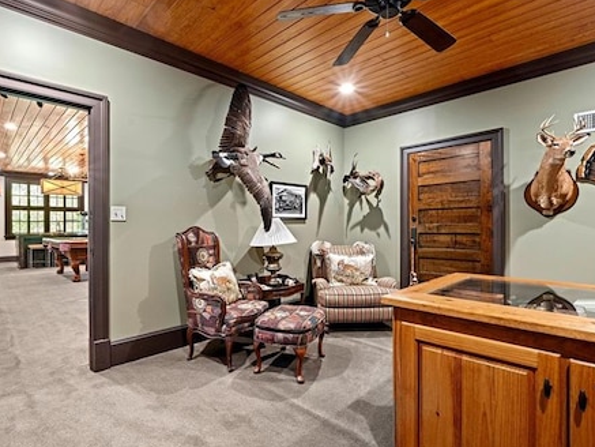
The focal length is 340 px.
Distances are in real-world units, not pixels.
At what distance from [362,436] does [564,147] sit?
118 inches

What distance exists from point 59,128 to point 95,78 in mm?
3501

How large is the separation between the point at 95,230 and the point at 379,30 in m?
2.95

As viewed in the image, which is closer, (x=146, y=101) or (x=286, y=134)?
(x=146, y=101)

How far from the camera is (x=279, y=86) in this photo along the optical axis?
13.5 ft

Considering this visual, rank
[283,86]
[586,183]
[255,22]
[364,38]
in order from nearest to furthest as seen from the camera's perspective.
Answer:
[364,38]
[255,22]
[586,183]
[283,86]

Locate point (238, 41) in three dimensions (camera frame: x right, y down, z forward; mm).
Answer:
(-550, -1686, 3067)

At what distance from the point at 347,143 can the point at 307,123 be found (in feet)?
2.93

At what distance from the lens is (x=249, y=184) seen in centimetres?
347

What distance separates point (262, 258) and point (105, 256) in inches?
70.5

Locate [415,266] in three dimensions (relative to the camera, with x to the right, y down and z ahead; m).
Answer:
(1.55, 0.56, 4.50)

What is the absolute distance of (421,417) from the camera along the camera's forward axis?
4.81 ft

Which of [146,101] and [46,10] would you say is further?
[146,101]

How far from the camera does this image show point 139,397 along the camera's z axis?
2253 mm

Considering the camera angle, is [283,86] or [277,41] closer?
[277,41]

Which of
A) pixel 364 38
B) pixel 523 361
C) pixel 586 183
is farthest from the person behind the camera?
pixel 586 183

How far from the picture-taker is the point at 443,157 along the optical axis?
4.27m

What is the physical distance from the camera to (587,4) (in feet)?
8.71

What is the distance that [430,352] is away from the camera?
4.71 ft

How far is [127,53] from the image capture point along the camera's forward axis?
2.89m

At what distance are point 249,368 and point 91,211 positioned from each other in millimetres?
1829

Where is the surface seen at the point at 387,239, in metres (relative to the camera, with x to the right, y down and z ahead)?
(1.24, 0.22, 4.76)

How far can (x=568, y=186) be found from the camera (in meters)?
3.38
